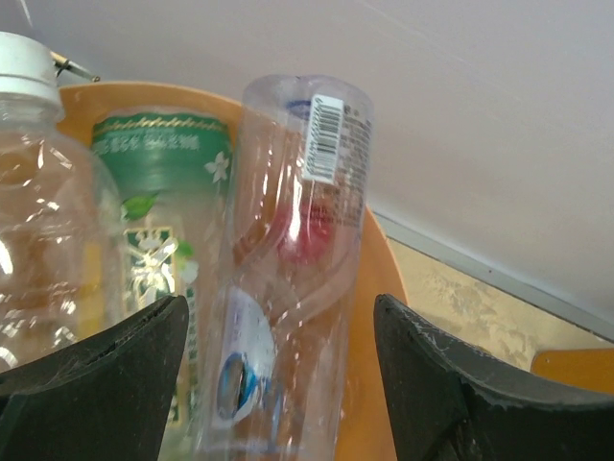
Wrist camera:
Is a left pan the correct fix for the bin seen at x=92, y=100 being off-centre? yes
To keep the part of the bin seen at x=92, y=100 in the shot while discarding one half, left or right, which half goes? right
